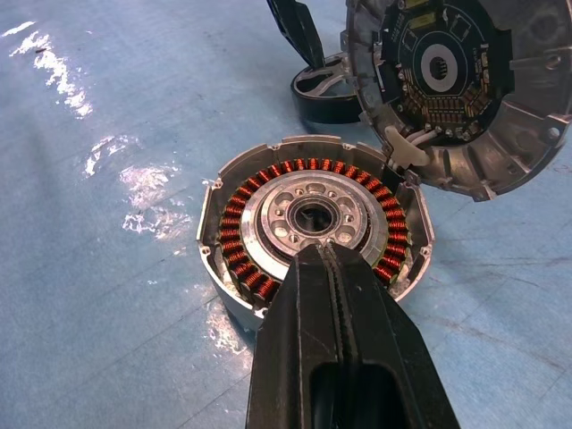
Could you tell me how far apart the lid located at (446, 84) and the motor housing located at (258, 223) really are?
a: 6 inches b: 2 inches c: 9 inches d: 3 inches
d
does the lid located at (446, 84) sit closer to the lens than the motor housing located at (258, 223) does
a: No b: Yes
b
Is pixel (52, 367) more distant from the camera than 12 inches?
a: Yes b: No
b
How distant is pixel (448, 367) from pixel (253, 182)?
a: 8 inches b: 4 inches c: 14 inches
b
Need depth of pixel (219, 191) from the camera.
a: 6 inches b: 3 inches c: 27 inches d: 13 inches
a
